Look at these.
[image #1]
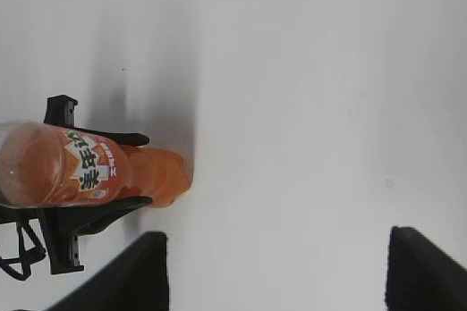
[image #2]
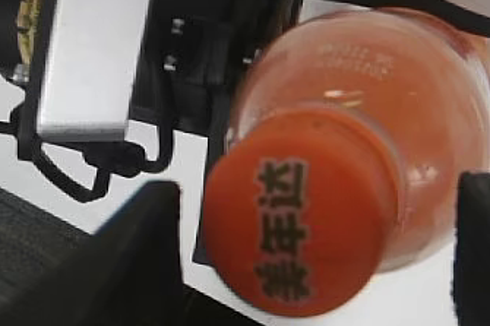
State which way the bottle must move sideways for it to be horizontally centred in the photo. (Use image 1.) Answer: right
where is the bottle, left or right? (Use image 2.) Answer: right
